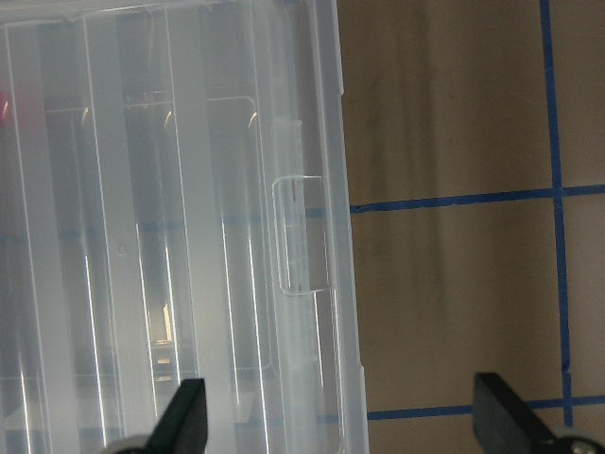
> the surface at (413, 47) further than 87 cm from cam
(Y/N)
N
